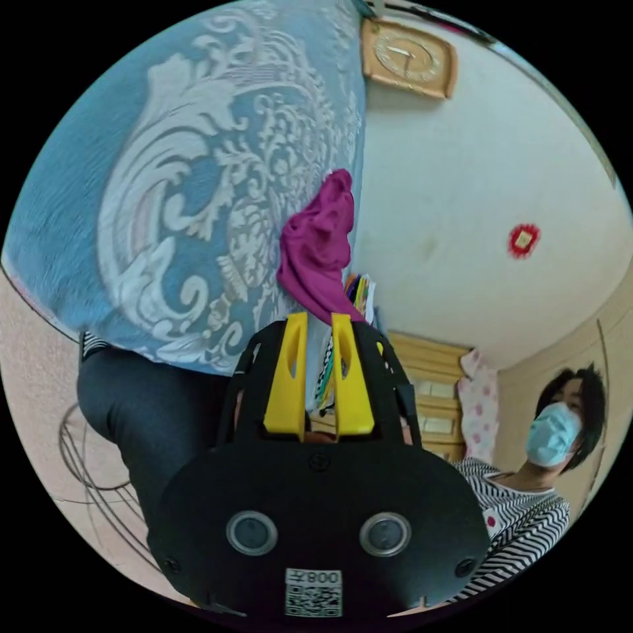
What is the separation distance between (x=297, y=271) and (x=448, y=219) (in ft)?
6.094

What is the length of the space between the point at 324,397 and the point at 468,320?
2.646 meters

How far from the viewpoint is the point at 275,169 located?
22.7 centimetres

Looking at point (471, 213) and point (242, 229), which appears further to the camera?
point (471, 213)

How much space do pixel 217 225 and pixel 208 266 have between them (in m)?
0.042

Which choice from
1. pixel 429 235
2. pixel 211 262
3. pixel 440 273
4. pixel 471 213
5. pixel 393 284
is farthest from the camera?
pixel 393 284

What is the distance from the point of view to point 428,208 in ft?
4.386

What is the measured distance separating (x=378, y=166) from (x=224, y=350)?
5.713ft

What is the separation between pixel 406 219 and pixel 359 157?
2.662ft

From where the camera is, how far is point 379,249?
1955 millimetres

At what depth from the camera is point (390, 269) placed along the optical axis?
2164 mm

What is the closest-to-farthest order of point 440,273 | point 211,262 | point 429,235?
point 211,262
point 429,235
point 440,273

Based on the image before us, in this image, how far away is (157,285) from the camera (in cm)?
10.8

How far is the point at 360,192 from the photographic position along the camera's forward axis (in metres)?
1.385

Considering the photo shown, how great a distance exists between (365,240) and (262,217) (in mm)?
1929

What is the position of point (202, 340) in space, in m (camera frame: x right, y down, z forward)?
(-0.125, 0.018, 0.175)

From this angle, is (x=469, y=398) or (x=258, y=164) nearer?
(x=258, y=164)

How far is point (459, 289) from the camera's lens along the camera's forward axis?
2.018 m

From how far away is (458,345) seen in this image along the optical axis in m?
3.124

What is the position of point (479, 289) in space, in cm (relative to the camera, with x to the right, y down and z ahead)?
(209.6, -44.7, 188.6)

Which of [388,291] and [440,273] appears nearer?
[440,273]

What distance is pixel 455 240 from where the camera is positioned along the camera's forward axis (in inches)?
59.04

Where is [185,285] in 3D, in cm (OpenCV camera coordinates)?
(-11.5, -3.3, 13.4)
